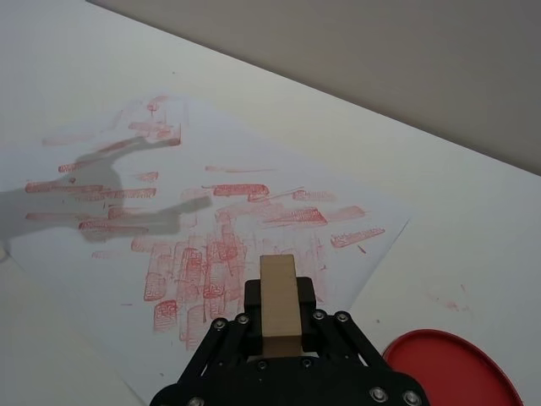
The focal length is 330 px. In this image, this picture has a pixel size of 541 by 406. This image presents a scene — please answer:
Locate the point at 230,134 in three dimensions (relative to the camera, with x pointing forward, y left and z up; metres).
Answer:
(0.312, 0.035, 0.065)

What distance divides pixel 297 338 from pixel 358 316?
64 mm

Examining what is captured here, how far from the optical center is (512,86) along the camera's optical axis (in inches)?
10.54

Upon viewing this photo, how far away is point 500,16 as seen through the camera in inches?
9.84

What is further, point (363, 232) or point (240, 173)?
point (240, 173)

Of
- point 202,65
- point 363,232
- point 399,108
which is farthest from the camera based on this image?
point 202,65

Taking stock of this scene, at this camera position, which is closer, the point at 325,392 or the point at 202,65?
the point at 325,392

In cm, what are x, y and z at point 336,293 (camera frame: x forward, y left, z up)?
(20.0, -4.2, -5.4)

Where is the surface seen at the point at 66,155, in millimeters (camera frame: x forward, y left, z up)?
(285, 174, 41)

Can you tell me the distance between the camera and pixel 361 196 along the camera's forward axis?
0.259 metres

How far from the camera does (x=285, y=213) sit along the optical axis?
0.244 meters

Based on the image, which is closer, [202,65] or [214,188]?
[214,188]

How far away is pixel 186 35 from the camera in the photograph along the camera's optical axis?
0.476 m

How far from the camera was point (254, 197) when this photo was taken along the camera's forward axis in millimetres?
255

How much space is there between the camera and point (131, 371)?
0.539 ft

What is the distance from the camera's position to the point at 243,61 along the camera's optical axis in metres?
0.434

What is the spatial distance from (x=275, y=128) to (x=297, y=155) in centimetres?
4.5

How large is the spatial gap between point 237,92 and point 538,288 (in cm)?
31.2

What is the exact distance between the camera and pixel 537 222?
243 millimetres

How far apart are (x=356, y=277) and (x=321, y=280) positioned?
2.2cm

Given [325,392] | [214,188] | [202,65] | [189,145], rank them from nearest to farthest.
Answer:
[325,392], [214,188], [189,145], [202,65]

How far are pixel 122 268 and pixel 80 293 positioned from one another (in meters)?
0.026

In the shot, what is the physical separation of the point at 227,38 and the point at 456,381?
0.430 metres
